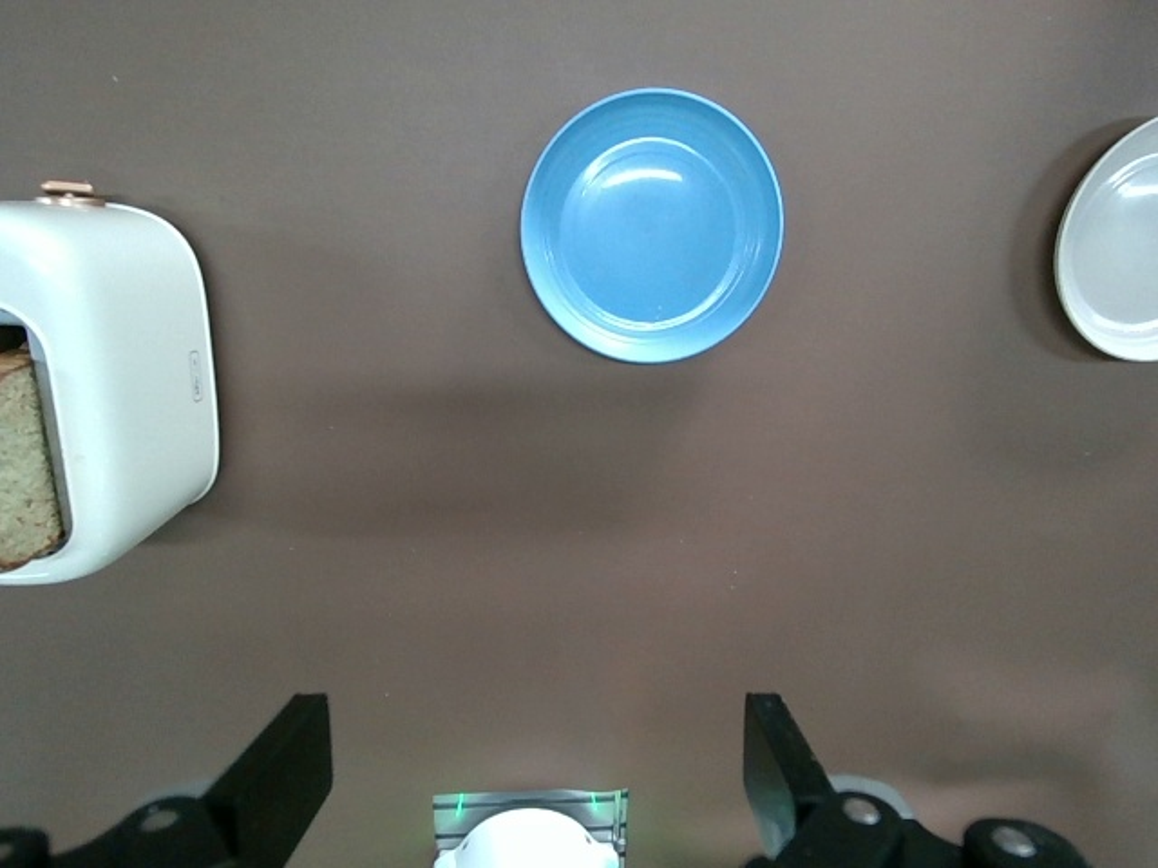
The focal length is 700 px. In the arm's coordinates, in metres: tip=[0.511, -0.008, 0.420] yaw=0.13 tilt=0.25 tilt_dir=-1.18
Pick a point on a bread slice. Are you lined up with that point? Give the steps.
Bread slice: pixel (29, 507)
Spot straight below the gripper: (536, 348)
Offset right in the image ≈ -0.287 m
Offset up in the image ≈ -0.041 m
Image right, in the arm's axes = (cos(yaw), sin(yaw)) = (cos(0.13), sin(0.13)) = (0.992, 0.130)
Image up, in the arm's axes = (-sin(yaw), cos(yaw)) = (-0.130, 0.992)
Move = offset right × image right + offset up × image up = -0.287 × (0.992, 0.130) + (-0.041) × (-0.130, 0.992) = (-0.279, -0.078) m
New position = tip + move = (0.511, -0.008) + (-0.279, -0.078) = (0.232, -0.086) m
Length of the move = √((-0.279)² + (-0.078)²) = 0.290 m
Lined up (within 0.02 m)? 0.290 ≥ 0.02, so no
